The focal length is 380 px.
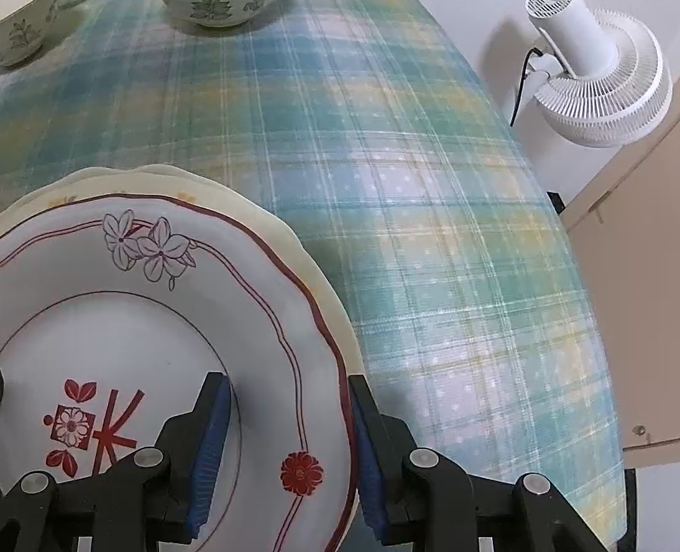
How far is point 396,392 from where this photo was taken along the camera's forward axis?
0.579ft

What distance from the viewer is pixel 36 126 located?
0.673 ft

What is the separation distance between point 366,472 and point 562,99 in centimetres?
66.1

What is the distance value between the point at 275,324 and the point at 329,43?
280mm

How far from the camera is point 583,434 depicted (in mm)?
185

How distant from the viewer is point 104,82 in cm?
23.3

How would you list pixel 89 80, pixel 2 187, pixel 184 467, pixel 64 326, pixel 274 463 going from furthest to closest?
1. pixel 89 80
2. pixel 2 187
3. pixel 64 326
4. pixel 274 463
5. pixel 184 467

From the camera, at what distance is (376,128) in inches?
9.84

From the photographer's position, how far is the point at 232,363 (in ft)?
0.40

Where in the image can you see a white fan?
(592, 68)

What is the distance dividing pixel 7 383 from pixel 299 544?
12.9cm

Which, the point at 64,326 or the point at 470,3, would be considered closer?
the point at 64,326

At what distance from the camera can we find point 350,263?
0.659 ft

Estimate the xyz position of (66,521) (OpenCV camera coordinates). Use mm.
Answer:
(-55, 52, 52)

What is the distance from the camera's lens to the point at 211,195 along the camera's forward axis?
0.14 meters

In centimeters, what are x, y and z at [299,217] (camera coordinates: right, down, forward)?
(-2.1, -3.2, 20.7)

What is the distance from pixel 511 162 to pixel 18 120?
1.279 ft

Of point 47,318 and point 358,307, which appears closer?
point 47,318
